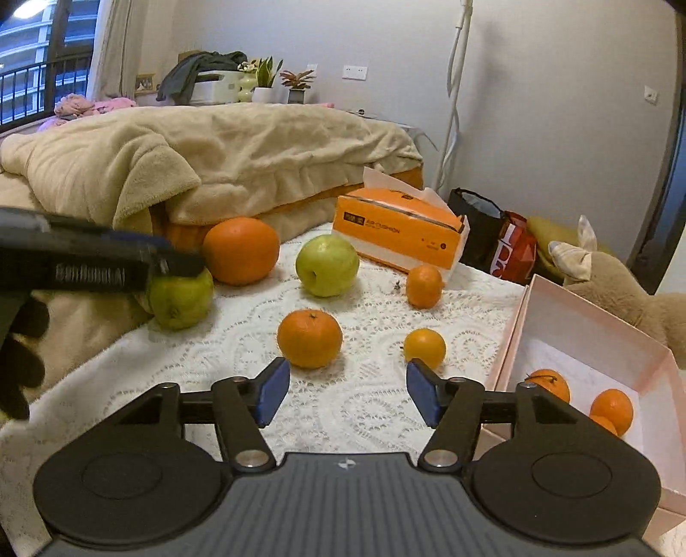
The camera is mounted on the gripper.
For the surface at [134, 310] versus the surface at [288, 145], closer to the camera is the surface at [134, 310].
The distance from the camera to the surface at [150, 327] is two hundred thirty-seven millimetres.
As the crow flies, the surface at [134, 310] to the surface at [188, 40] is three thousand one hundred ninety-six millimetres.
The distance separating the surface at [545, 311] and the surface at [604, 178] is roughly one thousand six hundred fifty-one millimetres.
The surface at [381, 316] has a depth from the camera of two hundred ninety-seven millimetres.
